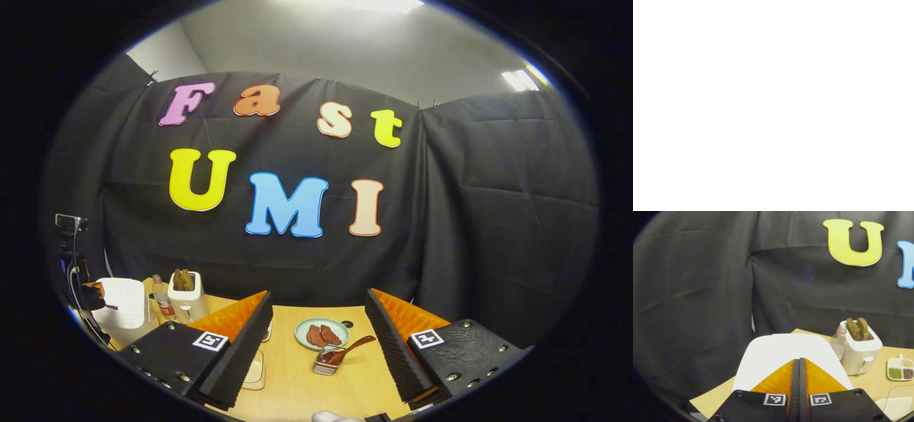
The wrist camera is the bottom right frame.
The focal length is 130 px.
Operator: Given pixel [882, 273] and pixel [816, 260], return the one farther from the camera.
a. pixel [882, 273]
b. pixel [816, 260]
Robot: b. pixel [816, 260]
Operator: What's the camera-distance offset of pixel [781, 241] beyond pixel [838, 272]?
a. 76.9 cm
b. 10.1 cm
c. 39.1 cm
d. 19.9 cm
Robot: b. 10.1 cm
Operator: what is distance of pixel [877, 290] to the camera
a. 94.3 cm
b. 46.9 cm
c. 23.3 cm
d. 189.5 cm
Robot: b. 46.9 cm
